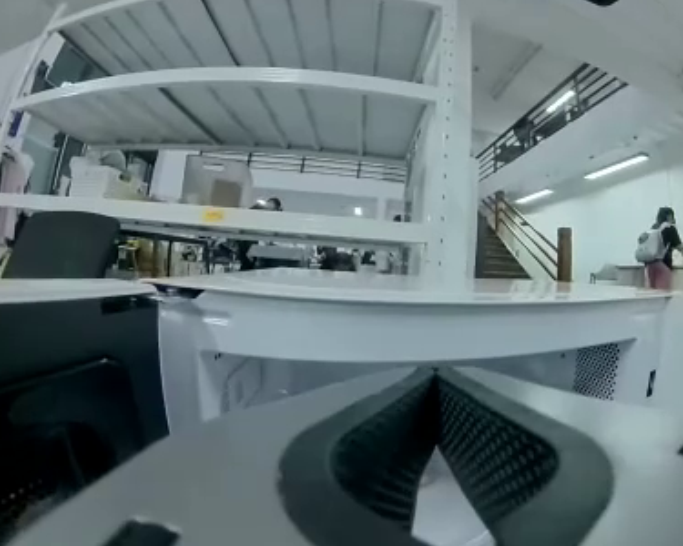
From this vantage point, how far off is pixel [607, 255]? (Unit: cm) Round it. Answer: Roughly 281 centimeters.
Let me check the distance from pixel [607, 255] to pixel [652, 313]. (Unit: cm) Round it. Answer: Best guess: 451 centimeters.
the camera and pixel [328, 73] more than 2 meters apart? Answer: no
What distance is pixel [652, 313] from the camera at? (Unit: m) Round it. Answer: Somewhere near 0.12 meters.
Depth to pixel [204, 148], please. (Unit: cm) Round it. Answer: 132 centimeters.
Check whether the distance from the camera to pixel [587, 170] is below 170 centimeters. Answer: no
